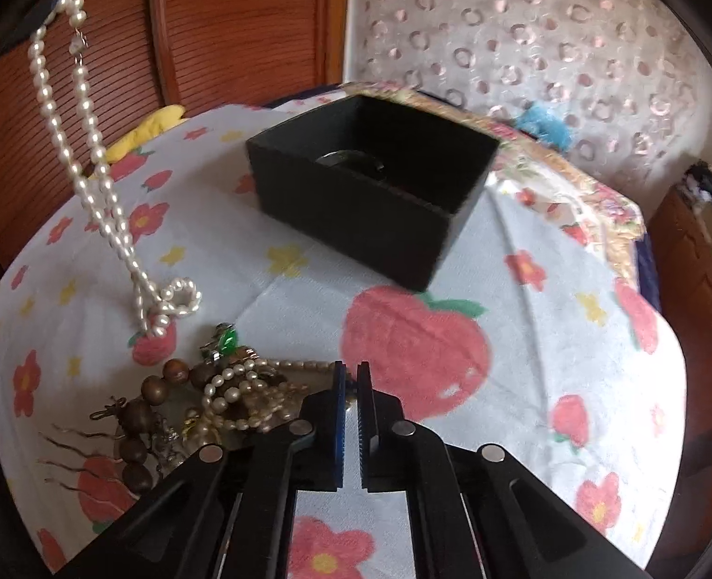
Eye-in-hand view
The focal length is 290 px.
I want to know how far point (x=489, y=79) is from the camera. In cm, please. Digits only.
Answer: 131.8
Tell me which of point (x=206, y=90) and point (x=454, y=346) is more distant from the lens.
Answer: point (x=206, y=90)
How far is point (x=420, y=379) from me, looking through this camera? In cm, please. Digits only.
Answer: 12.9
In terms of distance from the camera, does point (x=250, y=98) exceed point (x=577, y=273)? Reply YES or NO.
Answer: YES
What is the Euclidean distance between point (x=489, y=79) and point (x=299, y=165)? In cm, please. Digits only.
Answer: 195.5
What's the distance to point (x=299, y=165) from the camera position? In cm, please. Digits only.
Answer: 13.5
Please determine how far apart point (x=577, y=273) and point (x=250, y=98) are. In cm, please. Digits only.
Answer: 109.7
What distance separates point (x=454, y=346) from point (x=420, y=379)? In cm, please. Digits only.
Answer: 2.6
